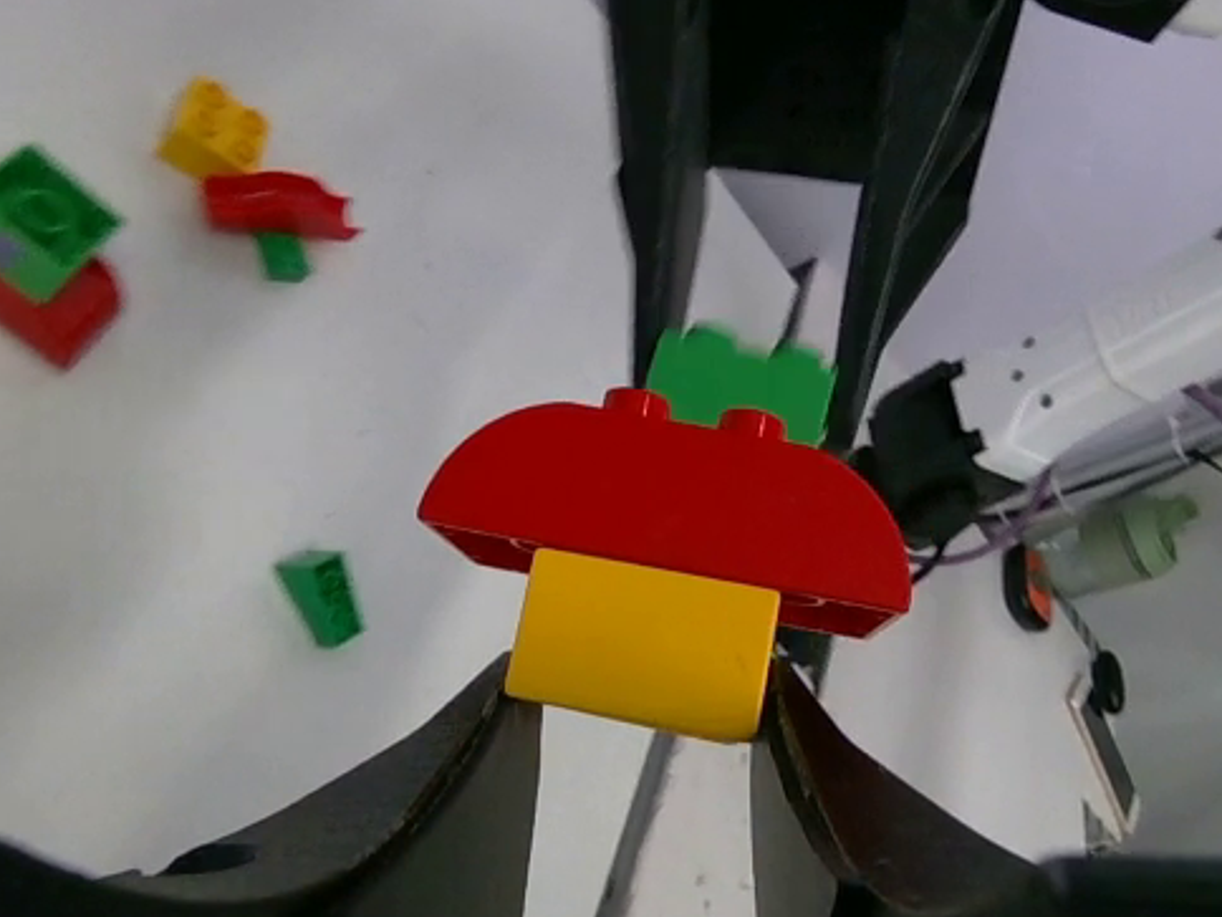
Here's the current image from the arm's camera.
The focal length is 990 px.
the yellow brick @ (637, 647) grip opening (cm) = 1.9
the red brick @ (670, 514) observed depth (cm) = 12.2
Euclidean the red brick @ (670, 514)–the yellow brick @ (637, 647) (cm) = 1.7
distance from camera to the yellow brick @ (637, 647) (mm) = 120
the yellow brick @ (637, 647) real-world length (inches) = 1.2
